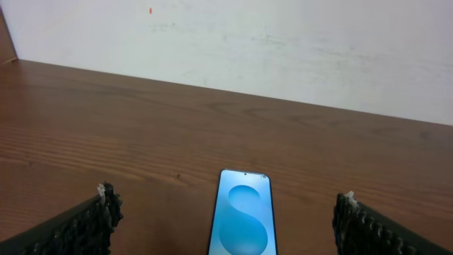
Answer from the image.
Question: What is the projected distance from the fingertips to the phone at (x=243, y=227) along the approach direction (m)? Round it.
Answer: 0.12m

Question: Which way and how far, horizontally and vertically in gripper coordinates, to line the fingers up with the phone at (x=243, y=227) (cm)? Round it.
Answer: right by 2cm; down by 15cm

